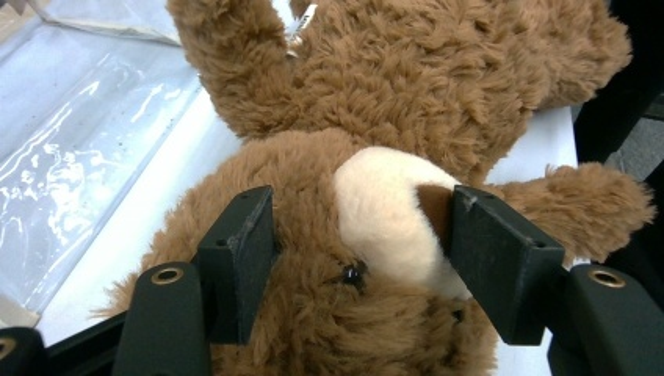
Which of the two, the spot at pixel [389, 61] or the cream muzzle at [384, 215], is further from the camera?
the spot at pixel [389, 61]
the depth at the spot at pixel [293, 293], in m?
approx. 0.100 m
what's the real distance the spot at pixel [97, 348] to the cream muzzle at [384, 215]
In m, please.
approx. 0.077 m
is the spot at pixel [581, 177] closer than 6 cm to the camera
no
